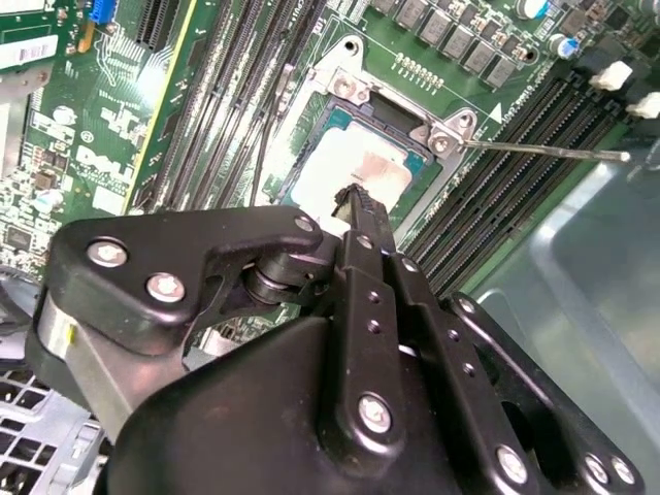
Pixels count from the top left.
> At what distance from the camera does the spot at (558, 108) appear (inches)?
approximately 6.5 in
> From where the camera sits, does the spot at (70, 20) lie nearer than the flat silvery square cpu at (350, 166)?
yes
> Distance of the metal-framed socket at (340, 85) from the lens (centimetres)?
approximately 16.2 cm
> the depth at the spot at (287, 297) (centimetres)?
approximately 11.5 cm
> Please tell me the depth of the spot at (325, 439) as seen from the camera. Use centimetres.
approximately 6.3 cm
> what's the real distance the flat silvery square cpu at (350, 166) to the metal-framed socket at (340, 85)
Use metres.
approximately 0.033 m
